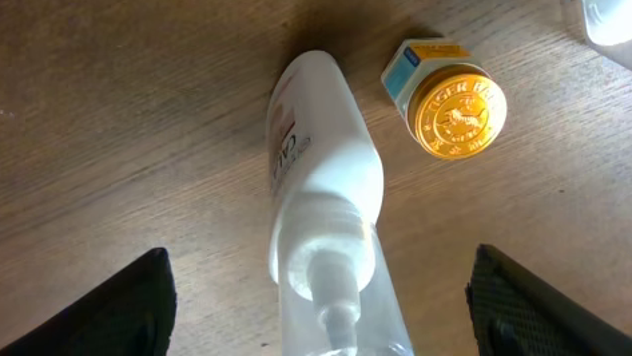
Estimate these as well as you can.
**how wide would u say the small gold-lidded jar at column 445, row 93 is
Use millimetres.**
37 mm wide.

**Estimate the actual length of the small gold-lidded jar at column 445, row 93. Use millimetres.**
That's around 59 mm.

**Is the white squeeze bottle at column 341, row 316 or the small gold-lidded jar at column 445, row 93 the nearer one?**
Pretty sure it's the white squeeze bottle.

